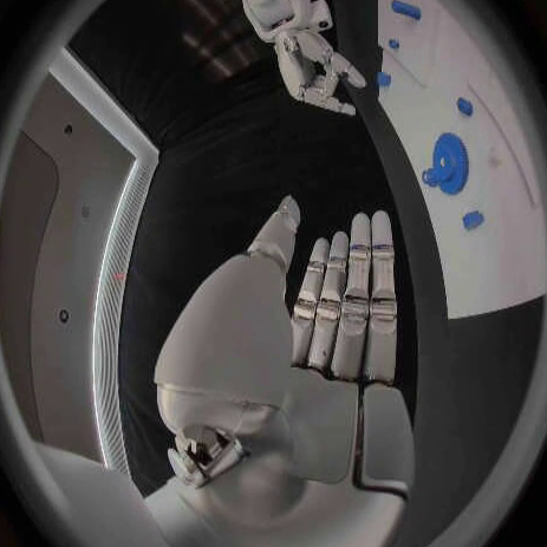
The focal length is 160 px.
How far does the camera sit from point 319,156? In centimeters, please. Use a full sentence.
The image puts point 319,156 at a depth of 67.3 centimeters.
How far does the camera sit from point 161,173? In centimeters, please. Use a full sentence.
The image puts point 161,173 at a depth of 117.0 centimeters.
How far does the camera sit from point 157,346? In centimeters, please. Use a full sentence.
The image puts point 157,346 at a depth of 72.1 centimeters.
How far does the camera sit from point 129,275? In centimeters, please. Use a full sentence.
The image puts point 129,275 at a depth of 96.0 centimeters.
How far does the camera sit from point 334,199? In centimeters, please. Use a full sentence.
The image puts point 334,199 at a depth of 59.8 centimeters.
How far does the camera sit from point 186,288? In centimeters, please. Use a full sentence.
The image puts point 186,288 at a depth of 74.4 centimeters.
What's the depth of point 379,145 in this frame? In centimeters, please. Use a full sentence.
Measured from the camera, point 379,145 is 30.1 centimeters away.
